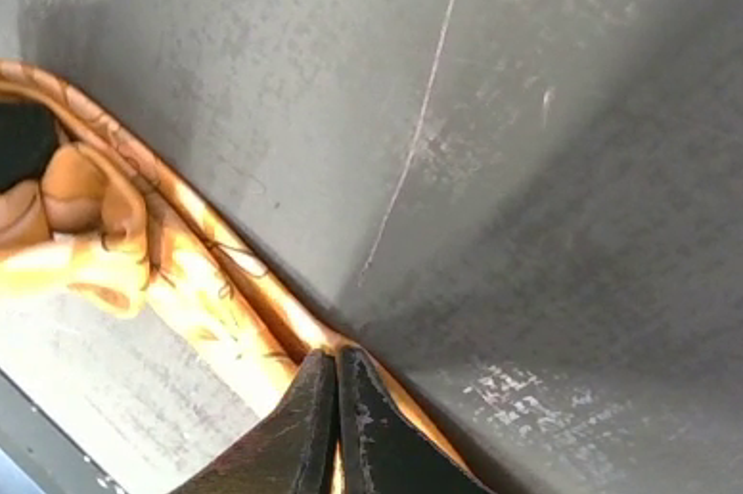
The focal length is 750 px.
Please say distance from gripper finger tip until the fabric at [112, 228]. Measure in inches. Answer: 2.1 in
